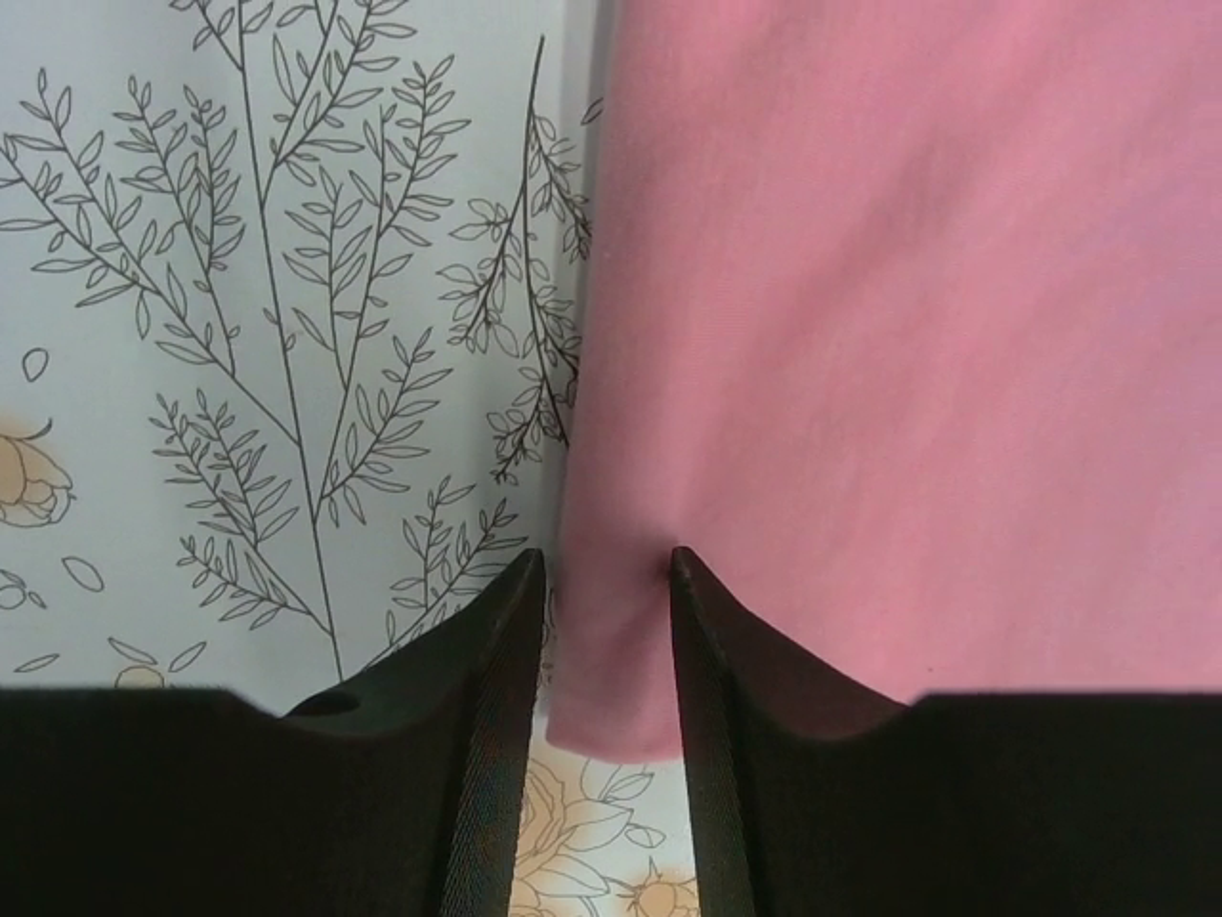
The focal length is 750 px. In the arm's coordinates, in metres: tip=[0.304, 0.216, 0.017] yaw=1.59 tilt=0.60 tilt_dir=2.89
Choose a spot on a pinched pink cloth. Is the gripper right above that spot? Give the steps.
Pinched pink cloth: at (902, 367)
Where the gripper would land: (604, 563)
Gap right in the image ≈ 0.058 m
Gap up in the image ≈ 0.039 m
Image right, in the arm's axes = (cos(yaw), sin(yaw)) = (cos(1.59), sin(1.59)) = (-0.019, 1.000)
Image up, in the arm's axes = (-sin(yaw), cos(yaw)) = (-1.000, -0.019)
Move = gap right × image right + gap up × image up = 0.058 × (-0.019, 1.000) + 0.039 × (-1.000, -0.019) = (-0.040, 0.057) m
Goal = tip + move = (0.304, 0.216) + (-0.040, 0.057) = (0.264, 0.273) m
Length of the move = √((-0.040)² + 0.057²) = 0.070 m
Lined up (within 0.02 m)? 0.070 ≥ 0.02, so no
